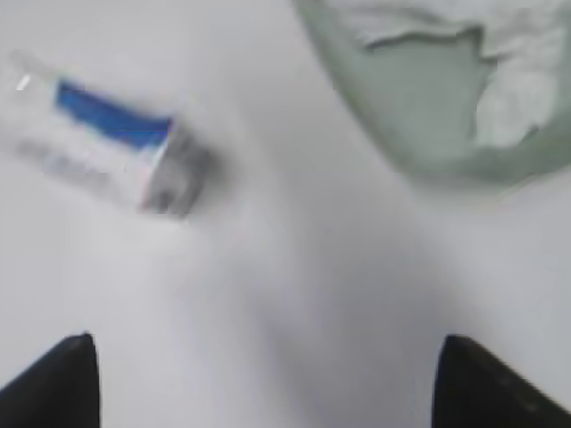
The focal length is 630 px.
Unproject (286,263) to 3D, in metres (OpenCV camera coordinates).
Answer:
(0.001, 0.026, 0.335)

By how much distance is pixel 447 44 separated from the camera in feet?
1.147

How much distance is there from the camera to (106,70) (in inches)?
12.88

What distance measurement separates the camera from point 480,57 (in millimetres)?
351

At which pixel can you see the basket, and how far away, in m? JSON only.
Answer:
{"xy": [353, 106], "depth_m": 0.343}

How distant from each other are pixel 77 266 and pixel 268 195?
10.6cm

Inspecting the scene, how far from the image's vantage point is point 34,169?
32.0 centimetres

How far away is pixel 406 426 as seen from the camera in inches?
13.41

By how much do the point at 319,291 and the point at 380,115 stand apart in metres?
0.100

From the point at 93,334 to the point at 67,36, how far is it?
15.5 centimetres

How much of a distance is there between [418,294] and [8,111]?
0.234m

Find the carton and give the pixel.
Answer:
(102, 145)

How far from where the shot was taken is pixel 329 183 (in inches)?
13.36

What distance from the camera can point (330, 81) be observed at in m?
0.342

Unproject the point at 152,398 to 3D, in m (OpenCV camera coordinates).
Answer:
(-0.069, 0.096, 0.325)

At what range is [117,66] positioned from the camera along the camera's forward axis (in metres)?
0.328
